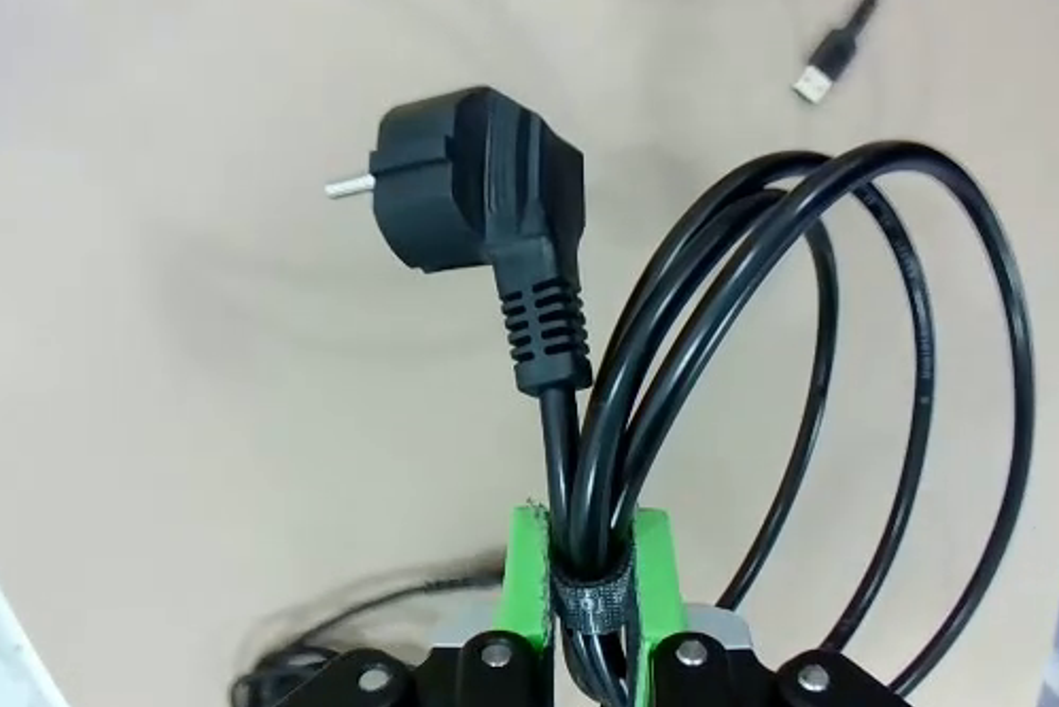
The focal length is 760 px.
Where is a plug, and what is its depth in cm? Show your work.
Position in the image: (472, 183)
Endpoints: (392, 111), (580, 301)
Size in the image = √((580 − 392)² + (301 − 111)²) = 267 px
Physical size ≈ 5.0 cm
Distance from the camera = focal length × physical size / size in the image = 760 × 5.0 / 267 = 14.2 cm
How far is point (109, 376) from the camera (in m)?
0.285
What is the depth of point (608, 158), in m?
0.289
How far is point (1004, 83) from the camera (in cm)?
30.1
